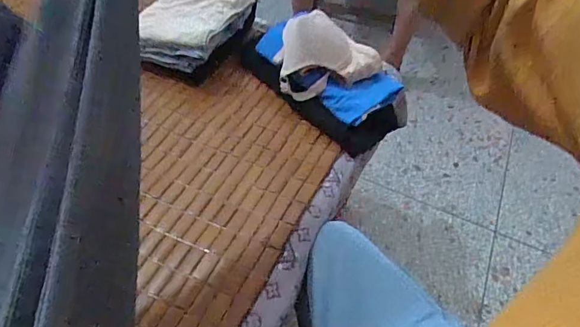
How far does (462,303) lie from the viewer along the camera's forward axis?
3.578 ft

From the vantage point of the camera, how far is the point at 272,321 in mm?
551

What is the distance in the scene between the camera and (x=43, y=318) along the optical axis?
25.0 cm

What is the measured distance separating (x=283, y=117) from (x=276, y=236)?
9.36 inches

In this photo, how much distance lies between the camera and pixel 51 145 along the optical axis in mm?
298

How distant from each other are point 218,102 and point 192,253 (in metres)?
0.31

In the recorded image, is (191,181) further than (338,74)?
No

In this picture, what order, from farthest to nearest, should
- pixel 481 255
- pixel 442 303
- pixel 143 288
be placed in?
pixel 481 255
pixel 442 303
pixel 143 288

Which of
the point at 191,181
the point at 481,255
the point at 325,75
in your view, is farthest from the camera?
the point at 481,255

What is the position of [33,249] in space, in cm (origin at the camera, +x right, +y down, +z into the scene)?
(-16.0, 5.4, 28.7)

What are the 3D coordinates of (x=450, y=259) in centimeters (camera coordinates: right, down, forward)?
(40.8, 24.5, 118.2)

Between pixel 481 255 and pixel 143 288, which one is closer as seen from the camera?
pixel 143 288

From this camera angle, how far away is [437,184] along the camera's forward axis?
1.37 metres

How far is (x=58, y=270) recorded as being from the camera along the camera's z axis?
0.842ft

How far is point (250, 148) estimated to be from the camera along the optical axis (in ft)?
2.42

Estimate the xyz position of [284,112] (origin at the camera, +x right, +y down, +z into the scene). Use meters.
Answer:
(-0.010, -0.086, 0.784)

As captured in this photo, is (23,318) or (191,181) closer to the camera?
(23,318)

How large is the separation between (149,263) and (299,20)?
0.44 metres

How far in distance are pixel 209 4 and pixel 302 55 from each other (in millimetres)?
227

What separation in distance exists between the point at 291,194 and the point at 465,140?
1.01m

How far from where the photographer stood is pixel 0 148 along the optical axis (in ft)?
1.26

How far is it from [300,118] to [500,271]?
2.409 feet

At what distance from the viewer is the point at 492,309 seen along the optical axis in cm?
108.3
